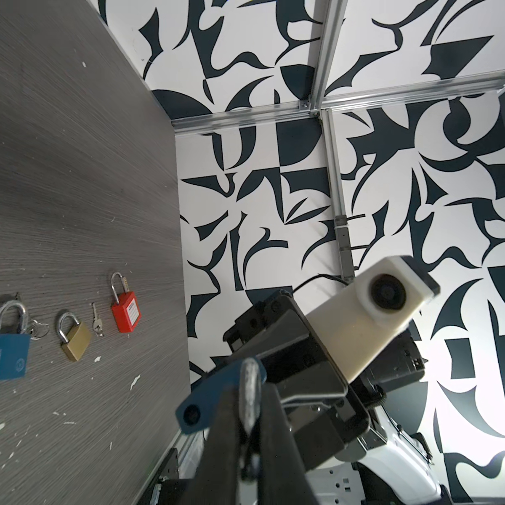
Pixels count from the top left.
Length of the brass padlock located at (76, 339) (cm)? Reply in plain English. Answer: From one end to the other, the brass padlock located at (76, 339) is roughly 4.6 cm.
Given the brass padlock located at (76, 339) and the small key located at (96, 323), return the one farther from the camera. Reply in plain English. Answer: Comparing the small key located at (96, 323) and the brass padlock located at (76, 339), the more distant object is the small key.
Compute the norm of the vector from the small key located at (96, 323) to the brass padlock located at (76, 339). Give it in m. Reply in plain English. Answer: distance from the small key located at (96, 323) to the brass padlock located at (76, 339) is roughly 0.050 m
